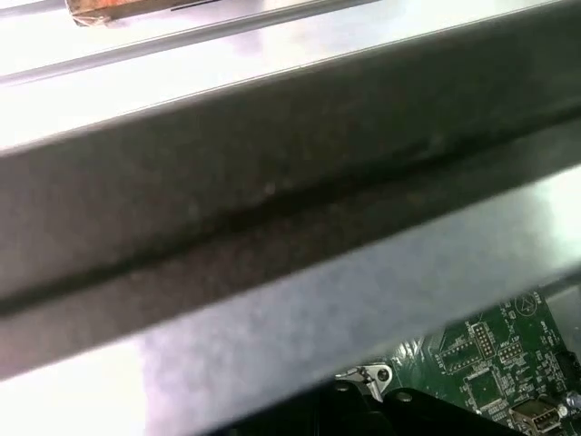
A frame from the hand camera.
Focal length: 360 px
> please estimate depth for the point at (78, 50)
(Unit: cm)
Around 19.7 cm.
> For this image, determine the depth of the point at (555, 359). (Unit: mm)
Around 180 mm.
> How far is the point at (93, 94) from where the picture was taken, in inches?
Around 7.6 in.
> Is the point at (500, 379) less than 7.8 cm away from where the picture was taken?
No.
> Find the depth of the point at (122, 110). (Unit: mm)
Around 195 mm.
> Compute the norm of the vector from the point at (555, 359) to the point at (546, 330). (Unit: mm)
Around 14 mm.
